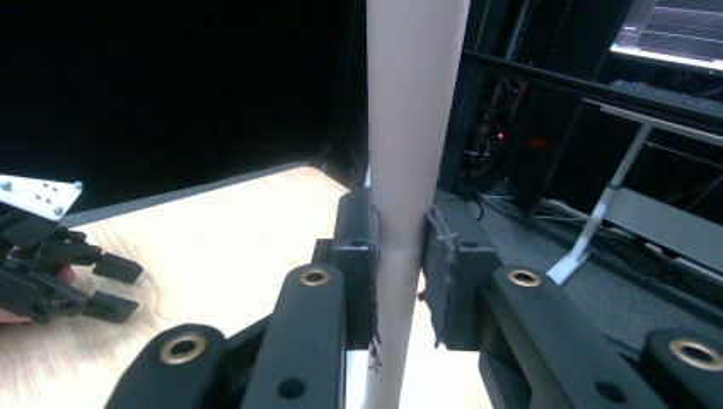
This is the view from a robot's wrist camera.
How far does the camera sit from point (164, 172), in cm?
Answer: Approximately 117.1 centimeters.
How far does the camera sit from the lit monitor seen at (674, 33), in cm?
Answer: Approximately 113.9 centimeters.
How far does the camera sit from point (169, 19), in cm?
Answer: Approximately 97.8 centimeters.
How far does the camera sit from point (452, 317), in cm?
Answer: Approximately 7.9 centimeters.
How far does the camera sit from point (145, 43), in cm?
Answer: Approximately 96.9 centimeters.
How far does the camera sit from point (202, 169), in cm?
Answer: Approximately 124.6 centimeters.
